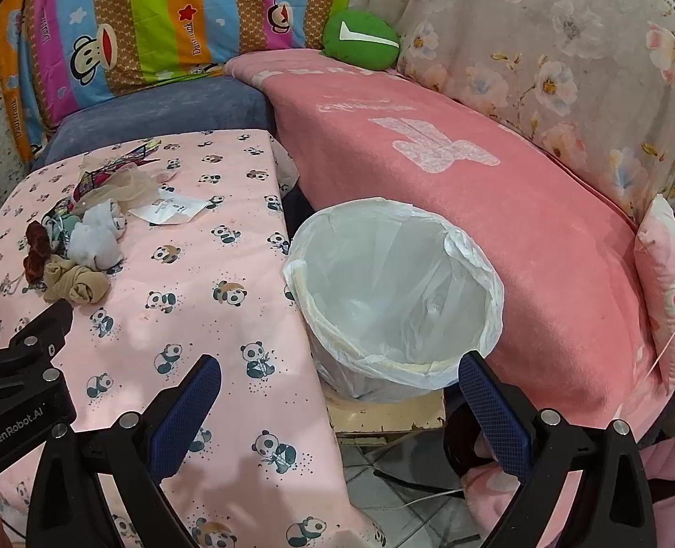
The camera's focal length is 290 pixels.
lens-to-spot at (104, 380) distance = 196 mm
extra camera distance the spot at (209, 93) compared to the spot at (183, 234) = 418 mm
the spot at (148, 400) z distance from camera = 199 mm
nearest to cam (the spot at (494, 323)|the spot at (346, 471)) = the spot at (494, 323)
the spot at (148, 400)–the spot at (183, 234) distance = 207 mm
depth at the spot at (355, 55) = 1020 mm
